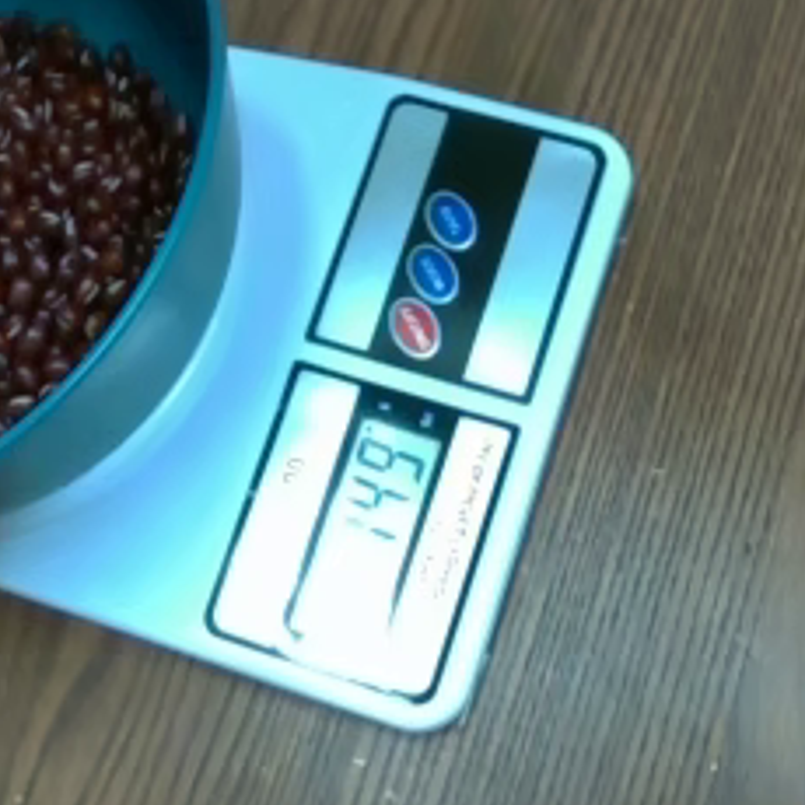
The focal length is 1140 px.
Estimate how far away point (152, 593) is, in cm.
26.9
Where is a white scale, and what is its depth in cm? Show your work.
Position in the image: (288, 537)
Opposite edges: (177, 650), (368, 76)
Size in pixels = √((368 − 177)² + (650 − 76)²) = 605 px
Real size ≈ 15.0 cm
Distance = focal length × real size ÷ size in pixels = 1140 × 15.0 ÷ 605 = 28.3 cm
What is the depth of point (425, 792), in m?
0.26
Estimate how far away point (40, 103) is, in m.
0.27
